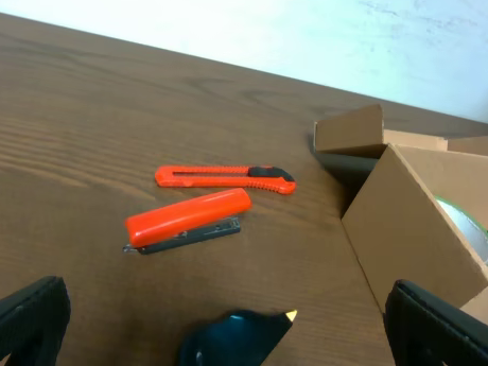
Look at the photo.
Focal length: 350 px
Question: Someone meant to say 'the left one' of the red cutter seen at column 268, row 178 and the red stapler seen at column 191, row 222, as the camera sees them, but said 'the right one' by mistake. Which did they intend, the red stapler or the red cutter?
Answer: The red stapler

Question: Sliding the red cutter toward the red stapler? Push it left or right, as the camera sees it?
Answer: Left

